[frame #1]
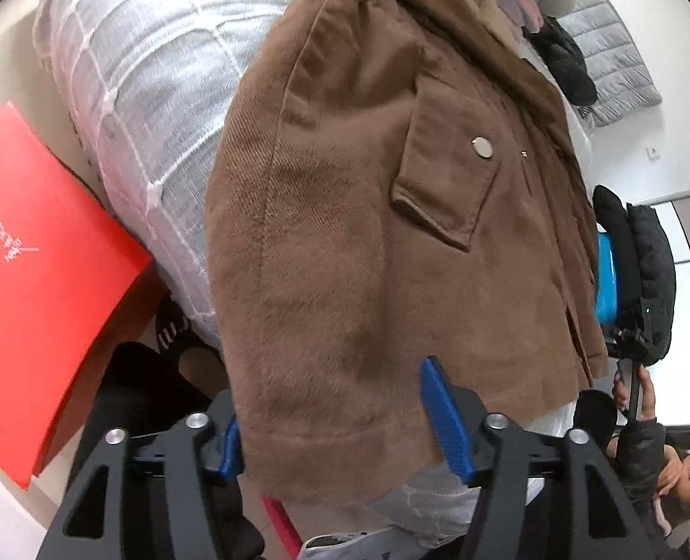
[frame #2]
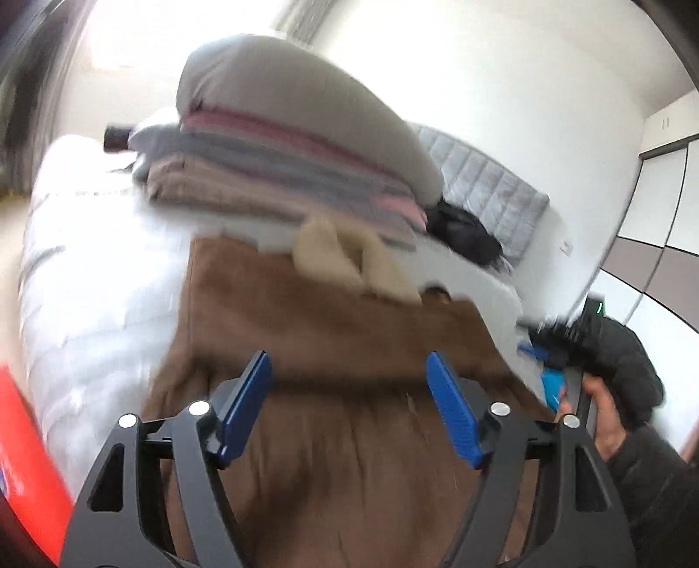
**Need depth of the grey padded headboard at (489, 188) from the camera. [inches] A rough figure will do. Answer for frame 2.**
That's 67in.

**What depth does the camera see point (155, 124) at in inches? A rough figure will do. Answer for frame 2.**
Maybe 17in.

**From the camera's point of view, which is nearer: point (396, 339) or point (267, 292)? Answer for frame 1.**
Point (267, 292), by the look of it.

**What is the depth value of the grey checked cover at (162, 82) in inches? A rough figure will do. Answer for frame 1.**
Around 4in.

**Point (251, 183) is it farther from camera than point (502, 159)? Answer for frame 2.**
No.

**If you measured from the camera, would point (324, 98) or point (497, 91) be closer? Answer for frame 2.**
Point (324, 98) sits closer.

